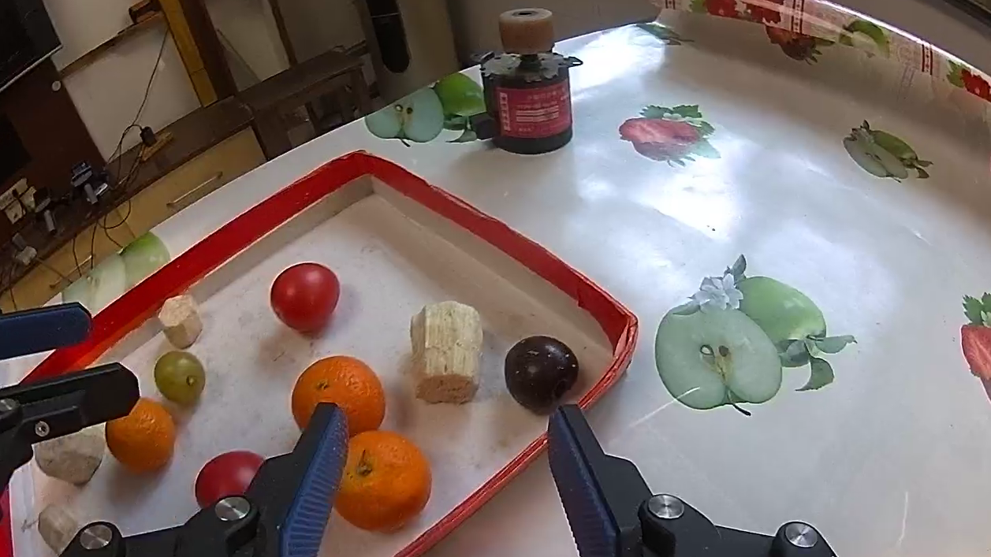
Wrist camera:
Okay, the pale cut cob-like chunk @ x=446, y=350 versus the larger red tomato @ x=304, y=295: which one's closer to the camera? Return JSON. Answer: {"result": "pale cut cob-like chunk"}
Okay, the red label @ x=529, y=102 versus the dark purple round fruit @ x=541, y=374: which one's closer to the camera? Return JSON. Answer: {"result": "dark purple round fruit"}
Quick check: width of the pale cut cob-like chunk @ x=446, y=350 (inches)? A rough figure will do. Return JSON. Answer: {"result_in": 1}
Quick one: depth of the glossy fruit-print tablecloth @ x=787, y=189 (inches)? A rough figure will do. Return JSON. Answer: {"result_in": 10}
